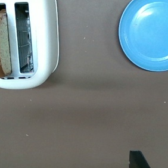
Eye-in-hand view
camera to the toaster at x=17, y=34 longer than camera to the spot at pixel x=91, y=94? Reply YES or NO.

NO

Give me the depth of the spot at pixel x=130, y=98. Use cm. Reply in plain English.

Depth: 61.4 cm.

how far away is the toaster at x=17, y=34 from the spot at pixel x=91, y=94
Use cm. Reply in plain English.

About 26.8 cm apart.

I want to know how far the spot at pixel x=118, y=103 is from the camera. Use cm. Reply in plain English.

That's 61.7 cm.

